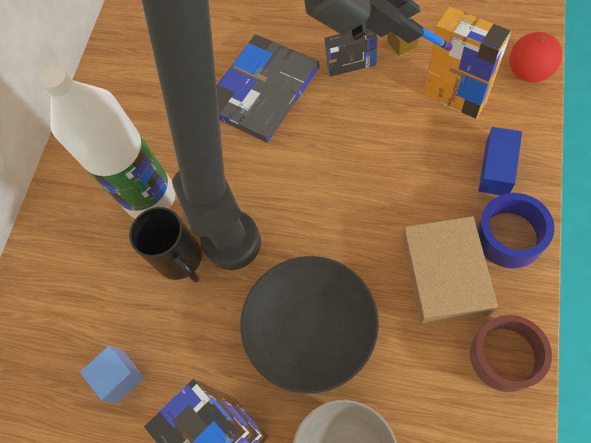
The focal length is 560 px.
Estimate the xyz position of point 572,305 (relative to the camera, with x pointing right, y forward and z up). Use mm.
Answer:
(720, 1461, -218)

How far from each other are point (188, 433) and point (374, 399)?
286 millimetres

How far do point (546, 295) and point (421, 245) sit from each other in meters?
0.188

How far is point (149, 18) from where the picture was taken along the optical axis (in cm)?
43.0

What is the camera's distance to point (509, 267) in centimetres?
80.0

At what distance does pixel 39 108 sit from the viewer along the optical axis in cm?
94.5

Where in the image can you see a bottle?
(106, 143)

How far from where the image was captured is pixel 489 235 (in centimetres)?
77.5

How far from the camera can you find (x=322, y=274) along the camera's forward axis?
2.651ft

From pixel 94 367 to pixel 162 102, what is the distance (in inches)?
18.27

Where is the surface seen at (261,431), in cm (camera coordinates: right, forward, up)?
(-4.4, 73.0, -27.3)

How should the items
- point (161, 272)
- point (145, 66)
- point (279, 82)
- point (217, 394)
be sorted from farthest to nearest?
point (145, 66) > point (279, 82) > point (161, 272) > point (217, 394)

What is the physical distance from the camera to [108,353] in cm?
76.5

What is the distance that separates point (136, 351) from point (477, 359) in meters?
0.475

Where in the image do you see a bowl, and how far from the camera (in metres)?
[309, 324], 0.798 metres

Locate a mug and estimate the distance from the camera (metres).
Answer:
(160, 238), 0.860 metres

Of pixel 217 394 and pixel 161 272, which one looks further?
pixel 161 272

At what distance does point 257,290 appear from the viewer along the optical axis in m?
0.795

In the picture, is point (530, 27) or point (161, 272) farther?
point (530, 27)

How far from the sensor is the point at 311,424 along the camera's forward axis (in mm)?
721
